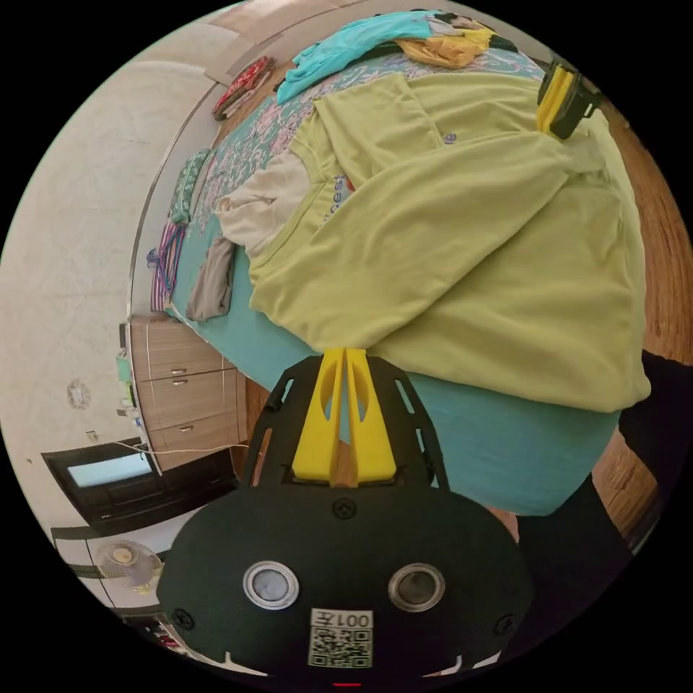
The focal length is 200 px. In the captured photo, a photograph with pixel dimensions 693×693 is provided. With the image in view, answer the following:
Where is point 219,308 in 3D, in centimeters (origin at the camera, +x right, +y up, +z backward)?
(-37.3, 12.8, -49.9)

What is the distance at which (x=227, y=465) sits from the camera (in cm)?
220.1

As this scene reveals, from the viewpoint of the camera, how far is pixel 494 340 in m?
0.16

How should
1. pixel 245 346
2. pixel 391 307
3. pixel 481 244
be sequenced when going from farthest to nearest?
pixel 245 346 > pixel 391 307 > pixel 481 244

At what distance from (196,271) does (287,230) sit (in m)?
0.79

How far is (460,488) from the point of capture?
20.8cm

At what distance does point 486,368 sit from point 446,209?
0.17 meters

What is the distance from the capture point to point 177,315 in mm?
1018

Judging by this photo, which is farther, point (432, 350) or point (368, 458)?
point (432, 350)

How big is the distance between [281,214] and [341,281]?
8.80 inches

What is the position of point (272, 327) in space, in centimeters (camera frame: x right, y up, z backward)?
(-15.9, 5.4, -39.6)

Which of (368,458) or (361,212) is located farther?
(361,212)

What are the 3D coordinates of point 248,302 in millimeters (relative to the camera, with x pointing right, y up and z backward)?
(-248, 124, -451)

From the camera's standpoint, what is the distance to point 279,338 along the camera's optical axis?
0.39 m

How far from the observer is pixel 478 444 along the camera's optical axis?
0.20m

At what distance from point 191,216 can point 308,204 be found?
4.392 ft

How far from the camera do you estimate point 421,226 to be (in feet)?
0.61

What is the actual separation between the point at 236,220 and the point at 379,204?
1.505 ft

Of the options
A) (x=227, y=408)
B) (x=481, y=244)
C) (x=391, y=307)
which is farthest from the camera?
(x=227, y=408)

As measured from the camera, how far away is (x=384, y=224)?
21.6 centimetres

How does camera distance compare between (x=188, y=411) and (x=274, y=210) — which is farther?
(x=188, y=411)

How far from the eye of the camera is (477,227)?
15.6 cm

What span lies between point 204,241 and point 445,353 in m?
1.06
